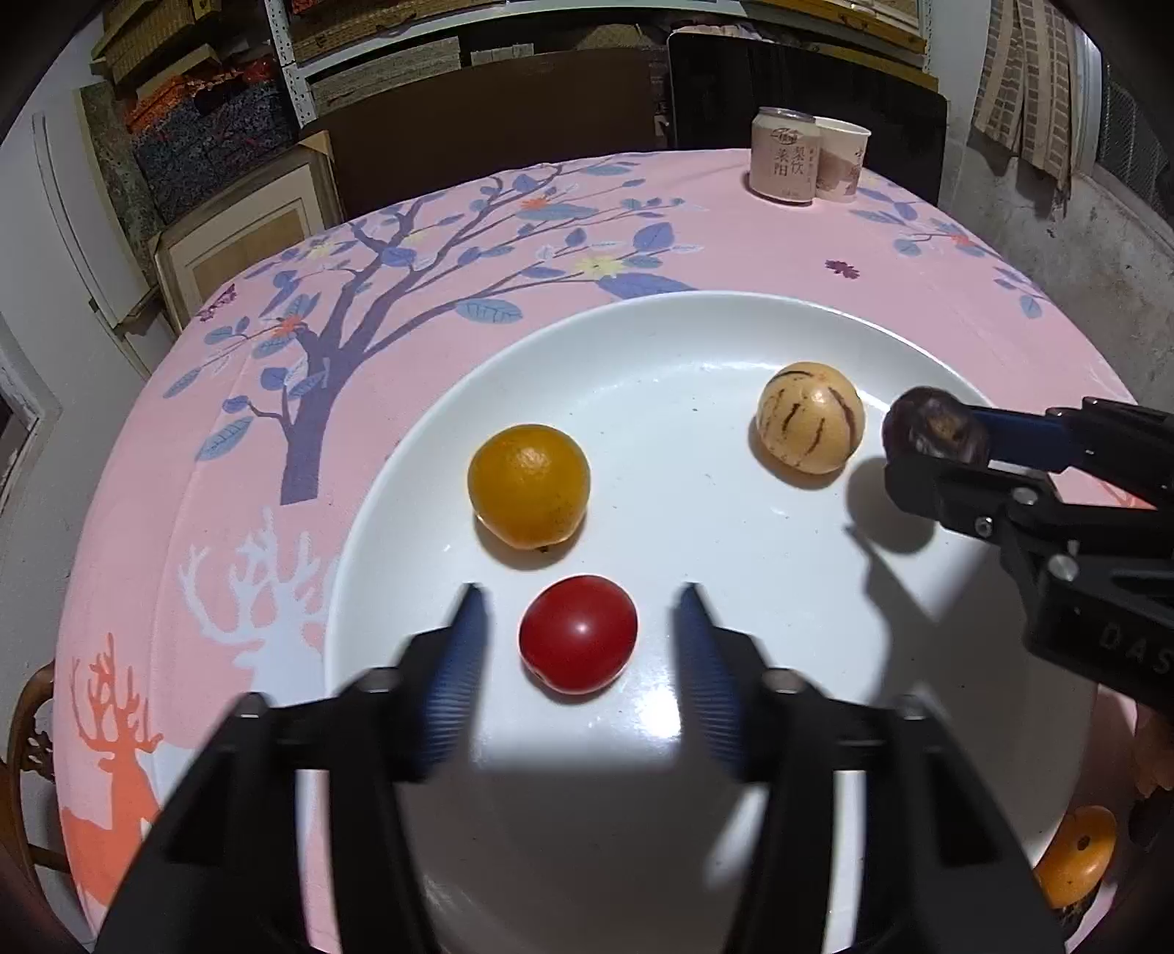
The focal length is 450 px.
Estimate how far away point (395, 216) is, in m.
0.367
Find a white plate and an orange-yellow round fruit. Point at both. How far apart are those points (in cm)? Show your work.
White plate: at (577, 829), depth ~ 9.5 cm
Orange-yellow round fruit: at (527, 475), depth ~ 12.4 cm
Offset in the image plane ~ 9.5 cm
Depth offset = 12.4 - 9.5 = 2.9 cm
Total distance = sqrt(offset in the image plane**2 + depth offset**2) = sqrt(9.5**2 + 2.9**2) = 9.9 cm
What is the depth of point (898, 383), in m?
0.155
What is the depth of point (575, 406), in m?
0.171
